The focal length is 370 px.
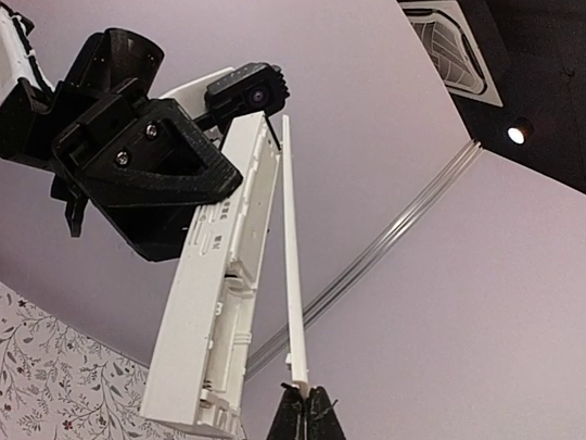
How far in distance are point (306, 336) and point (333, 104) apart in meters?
0.553

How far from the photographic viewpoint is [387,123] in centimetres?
76.6

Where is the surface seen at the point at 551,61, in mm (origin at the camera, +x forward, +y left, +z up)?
(2244, -2050, 1245)

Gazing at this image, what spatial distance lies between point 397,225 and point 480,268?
0.814ft

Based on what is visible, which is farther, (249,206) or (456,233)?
(456,233)

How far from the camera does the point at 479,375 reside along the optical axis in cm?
57.4

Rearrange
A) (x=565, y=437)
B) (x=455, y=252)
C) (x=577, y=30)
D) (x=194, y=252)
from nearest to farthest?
1. (x=194, y=252)
2. (x=565, y=437)
3. (x=455, y=252)
4. (x=577, y=30)

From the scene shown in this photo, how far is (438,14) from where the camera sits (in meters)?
2.328

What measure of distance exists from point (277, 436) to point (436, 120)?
0.865m

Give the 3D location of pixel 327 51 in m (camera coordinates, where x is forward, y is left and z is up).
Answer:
(0.647, -0.064, 0.317)

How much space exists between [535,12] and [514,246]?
2.456 metres

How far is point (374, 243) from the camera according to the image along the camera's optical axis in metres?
0.899

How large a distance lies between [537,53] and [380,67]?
2585 millimetres

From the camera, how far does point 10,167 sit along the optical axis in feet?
1.700

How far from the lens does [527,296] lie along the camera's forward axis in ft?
1.955

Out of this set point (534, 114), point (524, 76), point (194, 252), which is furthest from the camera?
point (534, 114)

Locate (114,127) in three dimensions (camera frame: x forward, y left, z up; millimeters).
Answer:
(178, 96, 49)

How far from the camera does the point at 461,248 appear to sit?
2.487 ft

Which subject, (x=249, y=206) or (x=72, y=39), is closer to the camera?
(x=249, y=206)

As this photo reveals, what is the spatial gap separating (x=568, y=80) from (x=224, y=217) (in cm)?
328.6

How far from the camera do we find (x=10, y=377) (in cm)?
42.3

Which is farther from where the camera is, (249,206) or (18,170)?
(18,170)

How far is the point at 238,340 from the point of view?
0.401ft
